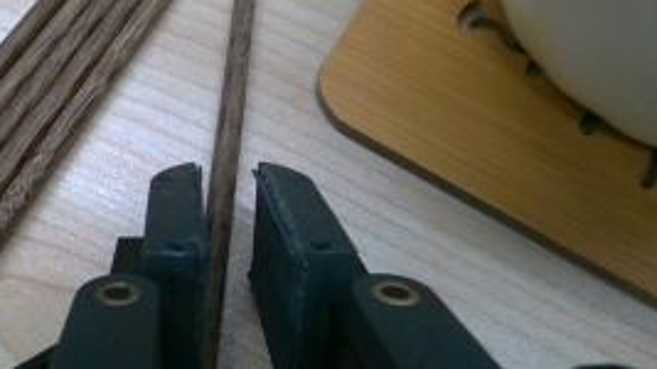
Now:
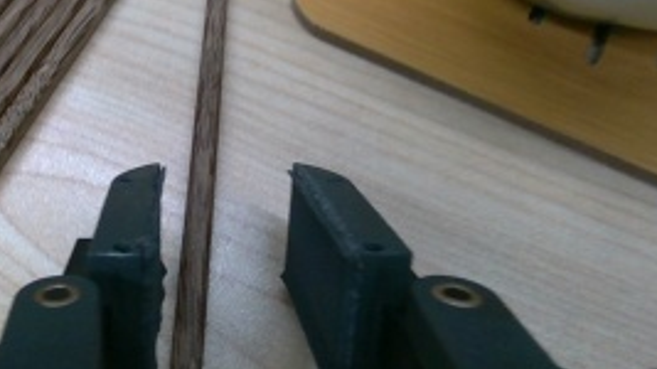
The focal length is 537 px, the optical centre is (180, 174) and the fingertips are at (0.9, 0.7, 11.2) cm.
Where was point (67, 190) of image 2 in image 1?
[52, 298]
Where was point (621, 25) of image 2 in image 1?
out of view
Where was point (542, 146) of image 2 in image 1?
[584, 279]
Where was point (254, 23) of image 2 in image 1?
[274, 110]
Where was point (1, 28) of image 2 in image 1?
out of view
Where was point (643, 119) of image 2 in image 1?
out of view
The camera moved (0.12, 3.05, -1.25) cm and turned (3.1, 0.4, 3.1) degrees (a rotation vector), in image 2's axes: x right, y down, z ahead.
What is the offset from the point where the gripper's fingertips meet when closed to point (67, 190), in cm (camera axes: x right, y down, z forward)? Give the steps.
In image 1: (52, 298)
Lens distortion: small
Without the rotation = (52, 298) rotated by (-3.1, -0.4, -3.1) degrees = (54, 336)
Disparity in y = 336 - 190 = 146 px
Pixels from centre = 336 - 174 = 162 px
Depth = (focal length * move down - pixels from centre * move ahead) / disparity = (537 * 3.05 - 162 * (-1.25)) / 146 = (1637.85 - (-202.5)) / 146 = 1840.35 / 146 = 12.6 cm
Right of the camera = (x - centre x) * depth / focal length = (67 - 180) * 12.6 / 537 = -2.7 cm
Down from the camera = (y - centre y) * depth / focal length = (190 - 174) * 12.6 / 537 = 0.4 cm
From the fingertips = (right, down, depth) - fingertips = (-2.7, 0.4, 12.6) - (0.9, 0.7, 11.2) = (-3.6, -0.3, 1.4) cm
Between the fingers? maybe
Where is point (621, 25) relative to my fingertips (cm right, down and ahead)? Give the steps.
In image 1: out of view, so can't triangulate
Depth ≈ 11.9 cm
Right of the camera = (x - centre x) * depth / focal length = (621 - 180) * 11.9 / 537 = 9.8 cm
Down from the camera = (y - centre y) * depth / focal length = (25 - 174) * 11.9 / 537 = -3.3 cm
From the fingertips = (right, down, depth) - fingertips = (9.8, -3.3, 11.9) - (0.9, 0.7, 11.2) = (8.9, -4.0, 0.7) cm
Between the fingers? no
